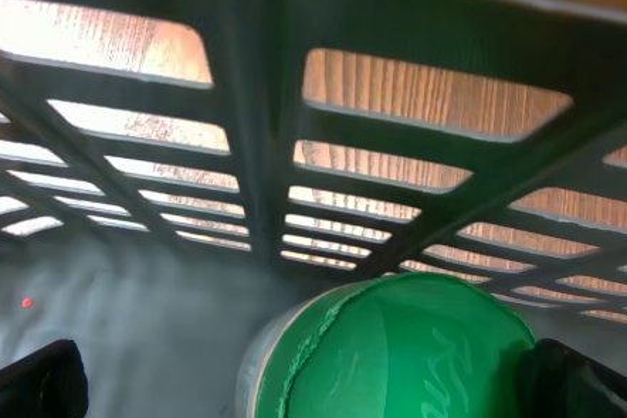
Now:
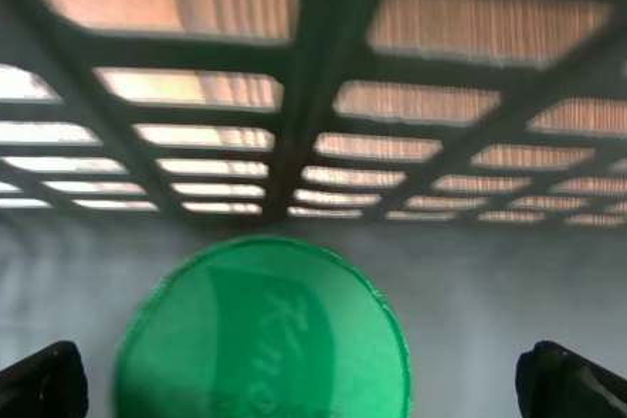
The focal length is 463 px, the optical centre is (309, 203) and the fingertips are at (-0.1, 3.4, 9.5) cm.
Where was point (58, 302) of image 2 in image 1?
[138, 322]
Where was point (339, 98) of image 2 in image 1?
[523, 196]
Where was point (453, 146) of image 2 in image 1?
[611, 251]
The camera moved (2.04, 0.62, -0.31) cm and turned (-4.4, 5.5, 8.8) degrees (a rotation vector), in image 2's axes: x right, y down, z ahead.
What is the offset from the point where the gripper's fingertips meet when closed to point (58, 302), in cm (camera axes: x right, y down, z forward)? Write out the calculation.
Same point in image 1: (138, 322)
Lens distortion: small
Without the rotation = (138, 322) rotated by (4.4, -5.5, -8.8) degrees = (108, 317)
Disparity in x = 108 - 58 = 50 px
Pixels from centre = 108 - 309 = -201 px
Depth = (focal length · move right - pixels from centre · move ahead) / disparity = (463 · 2.04 - (-201) · (-0.31)) / 50 = (944.52 - 62.31) / 50 = 882.21 / 50 = 17.6 cm
Right of the camera = (x - centre x) · depth / focal length = (58 - 309) · 17.6 / 463 = -9.5 cm
Down from the camera = (y - centre y) · depth / focal length = (302 - 203) · 17.6 / 463 = 3.8 cm
Offset = (right, down, depth) - fingertips = (-9.5, 3.8, 17.6) - (-0.1, 3.4, 9.5) = (-9.4, 0.4, 8.1) cm
Is that point where the fingertips would close? no
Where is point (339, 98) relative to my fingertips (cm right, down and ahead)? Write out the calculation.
Same point in image 1: (523, 196)
Lens distortion: small
Without the rotation = (523, 196) rotated by (4.4, -5.5, -8.8) degrees = (466, 133)
Disparity in x = 466 - 339 = 127 px
Pixels from centre = 466 - 309 = 157 px
Depth = (focal length · move right - pixels from centre · move ahead) / disparity = (463 · 2.04 - 157 · (-0.31)) / 127 = (944.52 - (-48.67)) / 127 = 993.19 / 127 = 7.8 cm
Right of the camera = (x - centre x) · depth / focal length = (339 - 309) · 7.8 / 463 = 0.5 cm
Down from the camera = (y - centre y) · depth / focal length = (98 - 203) · 7.8 / 463 = -1.8 cm
Offset = (right, down, depth) - fingertips = (0.5, -1.8, 7.8) - (-0.1, 3.4, 9.5) = (0.6, -5.2, -1.7) cm
Is that point where the fingertips would close? no
